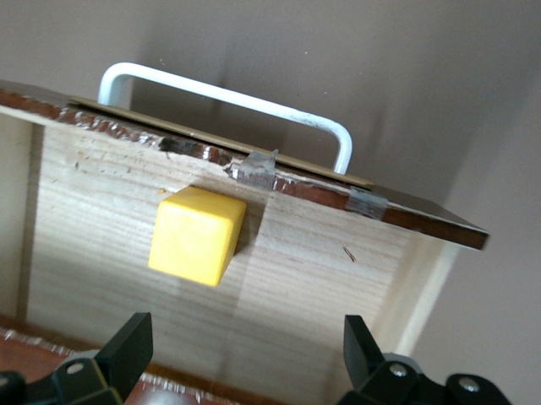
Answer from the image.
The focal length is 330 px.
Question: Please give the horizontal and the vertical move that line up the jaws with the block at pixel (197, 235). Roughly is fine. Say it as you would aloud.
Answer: Thirty-seven millimetres to the left / thirty-four millimetres up.

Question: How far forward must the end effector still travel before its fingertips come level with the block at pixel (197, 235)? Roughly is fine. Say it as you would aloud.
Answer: Fifty millimetres.

